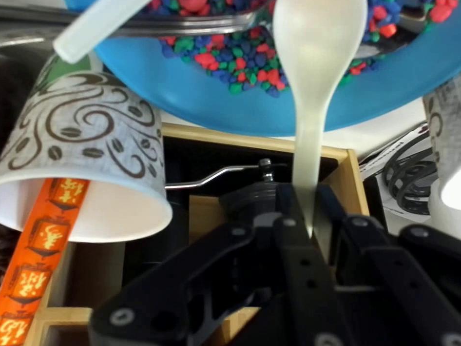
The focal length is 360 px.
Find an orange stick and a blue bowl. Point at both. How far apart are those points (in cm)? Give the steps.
Orange stick: pixel (41, 240), depth ≈ 19.6 cm
Blue bowl: pixel (221, 106), depth ≈ 20.1 cm
Gap across the image ≈ 12.4 cm
Depth gap = 20.1 − 19.6 = 0.5 cm
Straight-line distance = √(gap across the image² + depth gap²) = √(12.4² + 0.5²) = 12.4 cm
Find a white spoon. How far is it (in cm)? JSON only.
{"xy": [318, 50], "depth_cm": 14.1}
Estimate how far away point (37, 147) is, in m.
0.152
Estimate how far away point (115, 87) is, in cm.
17.9
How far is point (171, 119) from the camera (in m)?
0.296
